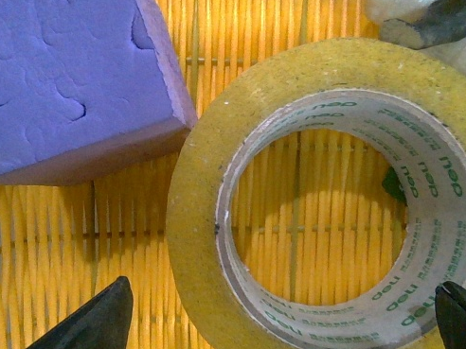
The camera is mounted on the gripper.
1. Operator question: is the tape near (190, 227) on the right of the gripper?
no
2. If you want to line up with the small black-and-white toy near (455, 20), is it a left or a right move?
Right.
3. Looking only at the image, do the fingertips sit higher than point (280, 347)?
Yes.
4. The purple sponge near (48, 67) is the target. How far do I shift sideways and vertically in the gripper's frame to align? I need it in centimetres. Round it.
Aligning the claw with the purple sponge near (48, 67) in the gripper's own frame takes 6 cm left and 5 cm up.
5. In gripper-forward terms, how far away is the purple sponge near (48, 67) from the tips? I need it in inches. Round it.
Estimated 1 in.
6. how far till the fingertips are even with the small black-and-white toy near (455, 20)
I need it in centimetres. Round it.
Roughly 6 cm ahead of the tips.
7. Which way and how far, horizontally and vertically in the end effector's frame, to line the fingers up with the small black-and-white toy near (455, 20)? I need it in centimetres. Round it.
Move the gripper 6 cm right and 6 cm up.
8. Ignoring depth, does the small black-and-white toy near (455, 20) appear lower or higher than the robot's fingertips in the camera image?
In the camera image, the small black-and-white toy near (455, 20) appears higher than the robot's fingertips.
